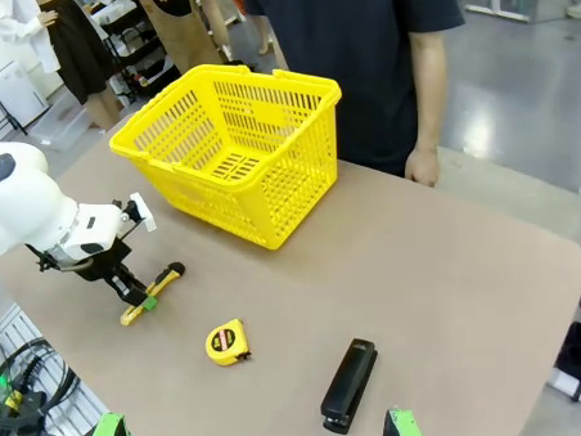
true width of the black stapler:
38 millimetres
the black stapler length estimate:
119 millimetres
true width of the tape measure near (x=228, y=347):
60 millimetres
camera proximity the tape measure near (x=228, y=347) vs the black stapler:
The black stapler
